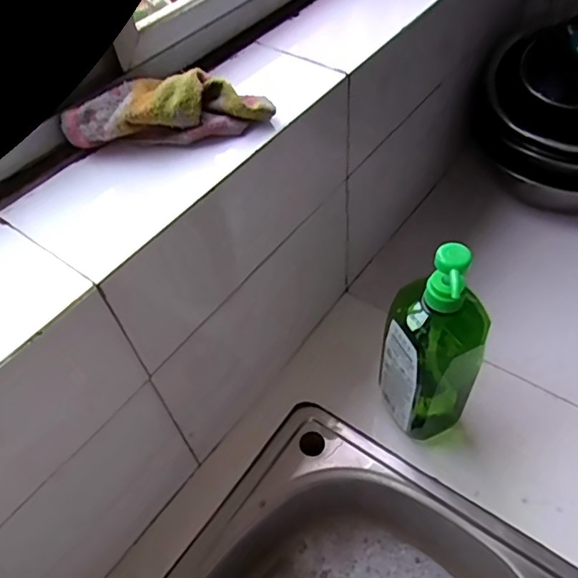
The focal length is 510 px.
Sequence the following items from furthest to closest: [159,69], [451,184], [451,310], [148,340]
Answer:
[451,184], [148,340], [159,69], [451,310]

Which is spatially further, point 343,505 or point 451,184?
point 451,184

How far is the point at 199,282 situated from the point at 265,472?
0.276 metres

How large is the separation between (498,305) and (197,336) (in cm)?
51.4

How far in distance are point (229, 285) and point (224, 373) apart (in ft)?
0.440

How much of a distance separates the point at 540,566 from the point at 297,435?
0.943 ft

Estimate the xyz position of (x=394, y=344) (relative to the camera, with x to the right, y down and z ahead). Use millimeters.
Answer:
(109, 57, 524)

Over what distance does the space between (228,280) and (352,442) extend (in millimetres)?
280

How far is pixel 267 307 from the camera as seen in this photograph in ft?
2.433

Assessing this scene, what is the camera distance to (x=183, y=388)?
0.755 metres

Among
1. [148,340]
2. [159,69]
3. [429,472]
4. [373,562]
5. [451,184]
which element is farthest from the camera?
[451,184]

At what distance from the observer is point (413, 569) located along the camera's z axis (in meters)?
0.637

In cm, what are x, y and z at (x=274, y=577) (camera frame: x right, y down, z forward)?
(-1.9, 37.5, 66.0)

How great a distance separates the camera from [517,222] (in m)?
0.839

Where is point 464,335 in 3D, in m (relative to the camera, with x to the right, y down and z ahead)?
(0.175, 0.046, 0.507)

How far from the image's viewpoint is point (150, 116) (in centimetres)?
42.0

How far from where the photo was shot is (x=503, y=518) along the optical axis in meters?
0.549

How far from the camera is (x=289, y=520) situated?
2.331 ft

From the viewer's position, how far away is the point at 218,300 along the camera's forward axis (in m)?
0.737

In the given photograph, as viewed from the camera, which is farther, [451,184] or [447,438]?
[451,184]

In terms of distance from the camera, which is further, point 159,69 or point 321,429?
point 321,429

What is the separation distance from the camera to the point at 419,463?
592 mm

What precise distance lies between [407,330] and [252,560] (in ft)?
1.395
